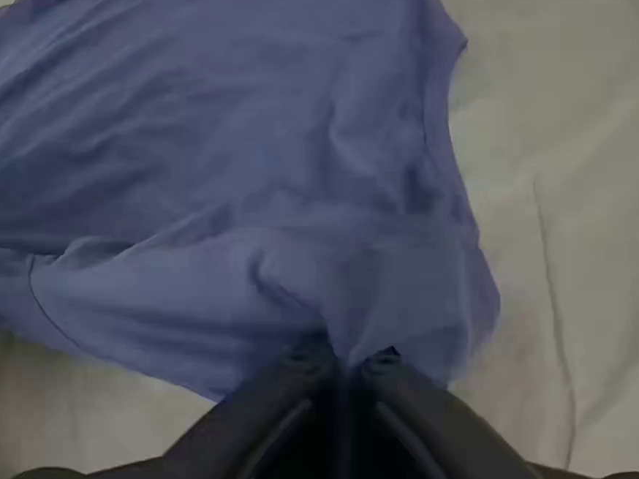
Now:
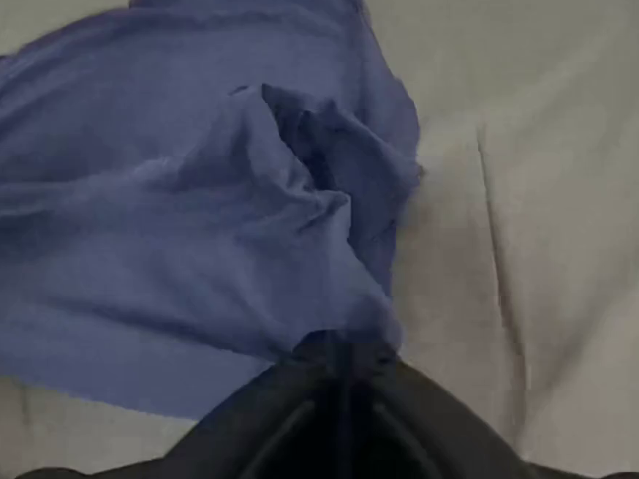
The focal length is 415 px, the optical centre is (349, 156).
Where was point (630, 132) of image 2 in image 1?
out of view
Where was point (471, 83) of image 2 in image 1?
[525, 132]
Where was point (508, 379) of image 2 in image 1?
[558, 408]
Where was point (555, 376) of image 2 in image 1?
[596, 405]
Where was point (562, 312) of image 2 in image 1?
[603, 350]
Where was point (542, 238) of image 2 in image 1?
[587, 283]
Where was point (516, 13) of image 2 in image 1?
[563, 64]
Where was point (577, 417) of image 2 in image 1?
[613, 440]
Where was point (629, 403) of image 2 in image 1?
out of view
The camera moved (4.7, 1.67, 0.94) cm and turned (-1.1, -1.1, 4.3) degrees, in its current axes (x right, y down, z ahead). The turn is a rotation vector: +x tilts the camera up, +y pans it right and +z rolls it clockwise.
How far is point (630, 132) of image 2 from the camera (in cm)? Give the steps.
Match in image 1: out of view, so can't triangulate
Estimated depth ~ 22.8 cm
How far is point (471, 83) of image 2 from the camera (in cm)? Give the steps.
Match in image 1: (525, 132)
Lens distortion: too large to triangulate
Estimated depth ~ 26.5 cm
